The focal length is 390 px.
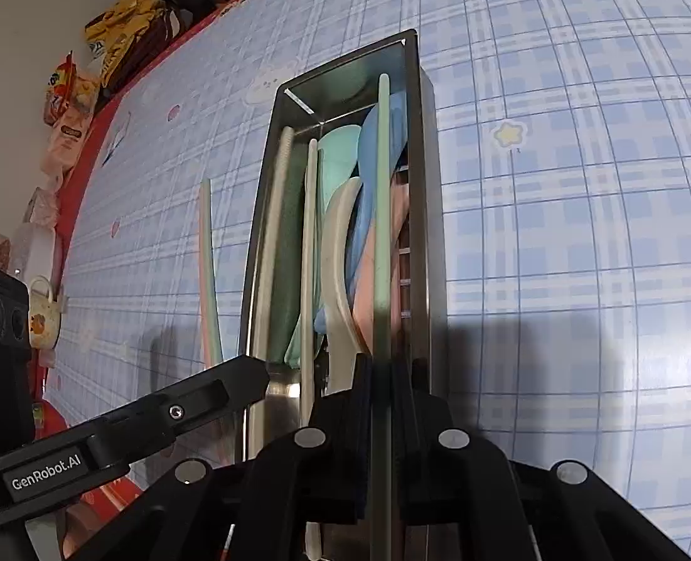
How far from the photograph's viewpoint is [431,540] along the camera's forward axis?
0.118 metres

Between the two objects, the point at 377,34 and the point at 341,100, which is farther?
the point at 377,34

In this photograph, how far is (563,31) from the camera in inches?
6.49

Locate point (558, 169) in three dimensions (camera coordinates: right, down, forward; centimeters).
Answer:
(9.8, -5.1, 15.4)

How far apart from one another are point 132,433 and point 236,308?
15.1cm

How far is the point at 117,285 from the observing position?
1.246 ft

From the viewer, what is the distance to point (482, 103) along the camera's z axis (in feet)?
0.610

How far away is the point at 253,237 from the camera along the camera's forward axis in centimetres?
19.5

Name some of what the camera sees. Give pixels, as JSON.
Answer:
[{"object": "pale green chopstick", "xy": [383, 197]}, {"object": "small mug", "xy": [42, 315]}]

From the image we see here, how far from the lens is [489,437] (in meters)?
0.145

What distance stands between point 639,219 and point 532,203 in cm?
5.1

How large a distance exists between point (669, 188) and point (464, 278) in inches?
4.21

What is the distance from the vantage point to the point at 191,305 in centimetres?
28.3

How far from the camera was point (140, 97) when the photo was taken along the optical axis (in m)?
0.548

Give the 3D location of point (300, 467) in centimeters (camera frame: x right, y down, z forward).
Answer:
(-1.0, 3.8, 7.3)

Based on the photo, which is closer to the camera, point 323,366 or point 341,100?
point 323,366

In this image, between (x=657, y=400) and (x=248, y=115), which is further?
(x=248, y=115)

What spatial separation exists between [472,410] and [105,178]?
2.032ft
